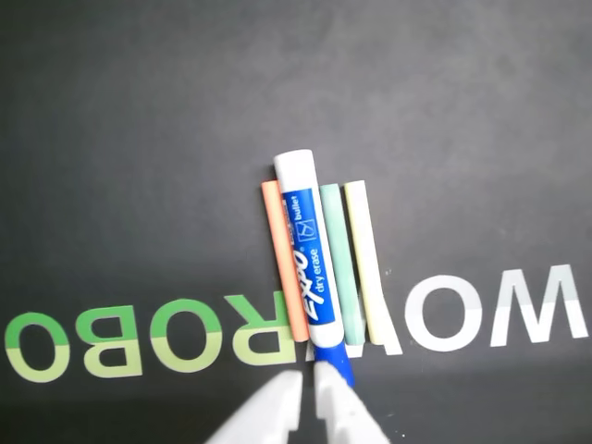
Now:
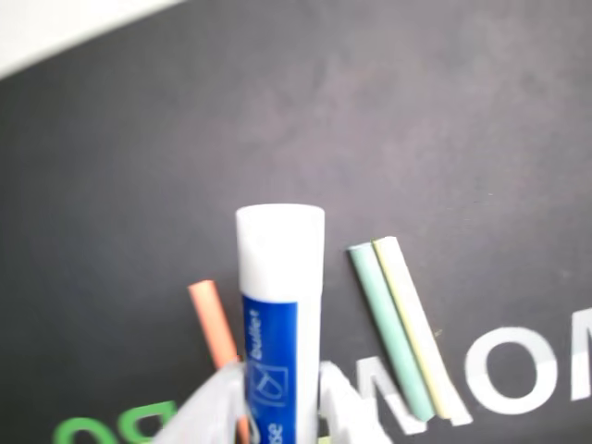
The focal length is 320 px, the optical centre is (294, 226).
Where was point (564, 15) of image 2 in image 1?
[540, 12]
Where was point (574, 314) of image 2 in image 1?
[505, 271]
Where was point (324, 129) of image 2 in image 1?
[320, 71]
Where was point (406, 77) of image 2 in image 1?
[400, 38]
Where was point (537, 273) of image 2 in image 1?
[478, 231]
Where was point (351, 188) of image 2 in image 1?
[335, 130]
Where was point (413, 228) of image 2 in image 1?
[383, 175]
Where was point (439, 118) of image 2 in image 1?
[421, 81]
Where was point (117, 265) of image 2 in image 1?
[101, 167]
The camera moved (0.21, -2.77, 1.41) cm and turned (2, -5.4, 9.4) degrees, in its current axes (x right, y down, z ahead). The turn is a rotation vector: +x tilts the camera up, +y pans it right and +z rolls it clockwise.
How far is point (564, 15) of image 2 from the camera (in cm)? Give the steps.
In image 1: (540, 12)
Lens distortion: too large to triangulate
Depth by eye ≈ 12.1 cm
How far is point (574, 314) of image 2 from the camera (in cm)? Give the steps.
In image 1: (505, 271)
Lens distortion: small
Without the rotation = (505, 271) rotated by (-2, 5.4, -9.4) degrees = (558, 246)
Shift in y = 246 − 314 = -68 px
Pixels from centre = 246 − 226 = 20 px
Depth = (focal length × move down − pixels from centre × move ahead) ÷ shift = (320 × (-2.77) − 20 × 1.41) ÷ (-68) = (-886.4 − 28.2) ÷ (-68) = -914.6 ÷ (-68) = 13.5 cm
